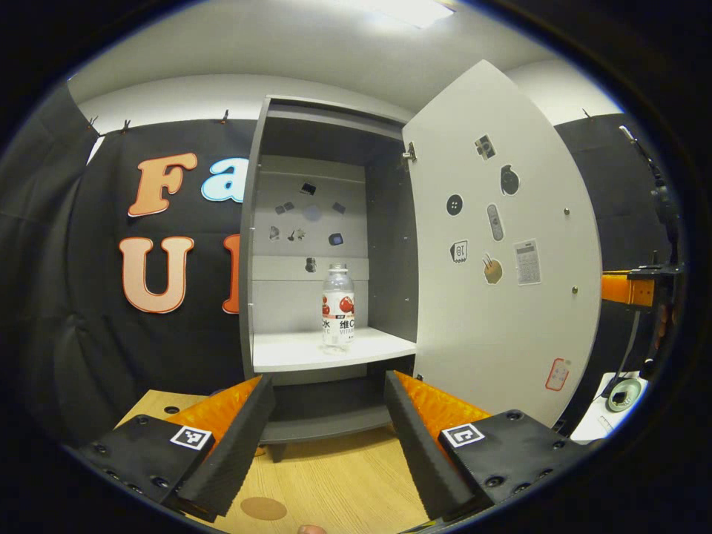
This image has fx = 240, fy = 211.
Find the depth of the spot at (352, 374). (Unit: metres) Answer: 0.56 m.
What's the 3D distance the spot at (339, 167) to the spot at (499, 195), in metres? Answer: Straight line: 0.49 m.
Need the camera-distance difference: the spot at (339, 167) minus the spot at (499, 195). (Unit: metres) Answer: 0.38 m farther.
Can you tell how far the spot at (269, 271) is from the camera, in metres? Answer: Maybe 0.55 m.
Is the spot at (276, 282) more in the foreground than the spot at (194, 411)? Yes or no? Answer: No
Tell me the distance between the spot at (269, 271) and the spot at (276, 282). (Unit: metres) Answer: It comes to 0.04 m.
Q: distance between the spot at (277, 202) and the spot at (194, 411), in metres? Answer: My estimate is 0.58 m.
